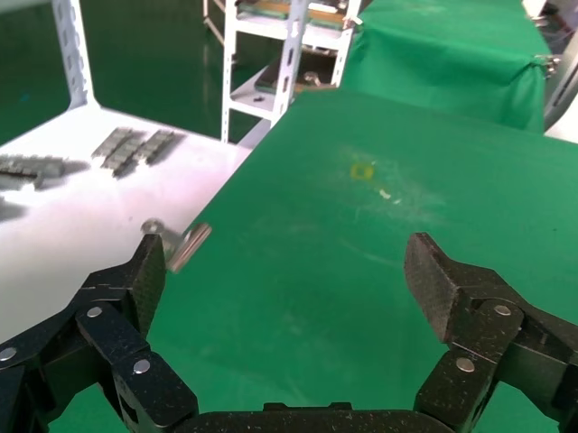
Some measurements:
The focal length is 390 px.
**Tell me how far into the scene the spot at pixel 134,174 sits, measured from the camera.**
64.9 centimeters

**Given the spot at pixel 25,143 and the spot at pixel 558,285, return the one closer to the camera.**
the spot at pixel 558,285

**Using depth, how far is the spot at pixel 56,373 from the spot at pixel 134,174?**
60.1 centimeters

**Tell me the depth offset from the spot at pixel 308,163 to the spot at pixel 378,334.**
-18.2 centimeters

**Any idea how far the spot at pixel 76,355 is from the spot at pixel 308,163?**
46.1 centimeters

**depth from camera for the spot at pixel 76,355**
9.8 centimeters

